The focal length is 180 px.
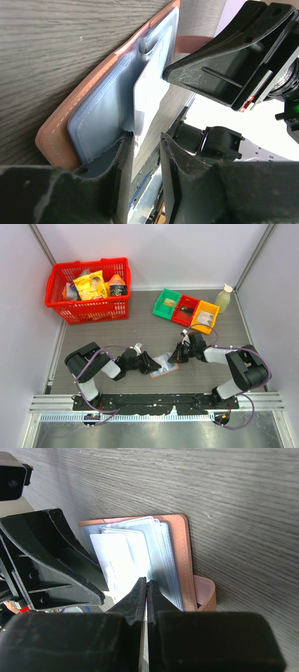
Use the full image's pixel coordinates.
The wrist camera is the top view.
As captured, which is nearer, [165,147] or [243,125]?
[165,147]

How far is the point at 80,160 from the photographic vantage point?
0.095 metres

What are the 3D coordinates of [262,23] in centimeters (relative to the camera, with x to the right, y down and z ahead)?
(10.0, -8.0, 16.1)

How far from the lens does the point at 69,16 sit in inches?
2.63

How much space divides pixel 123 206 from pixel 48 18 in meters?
0.085

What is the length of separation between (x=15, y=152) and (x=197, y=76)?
0.151 metres

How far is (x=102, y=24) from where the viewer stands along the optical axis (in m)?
0.085

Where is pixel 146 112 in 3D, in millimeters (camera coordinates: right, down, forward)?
(-3, 0, 143)

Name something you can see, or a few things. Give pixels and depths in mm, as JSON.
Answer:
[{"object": "pale credit card", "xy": [149, 93], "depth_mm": 148}]

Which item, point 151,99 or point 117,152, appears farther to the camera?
point 151,99

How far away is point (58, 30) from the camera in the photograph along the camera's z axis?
0.065 m

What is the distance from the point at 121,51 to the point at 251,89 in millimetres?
139

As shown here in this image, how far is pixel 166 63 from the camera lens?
0.572ft

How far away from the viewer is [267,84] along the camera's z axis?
0.180 m

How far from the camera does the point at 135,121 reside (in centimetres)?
13.5

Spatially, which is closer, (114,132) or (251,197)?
(251,197)

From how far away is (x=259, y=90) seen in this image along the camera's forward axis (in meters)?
0.184
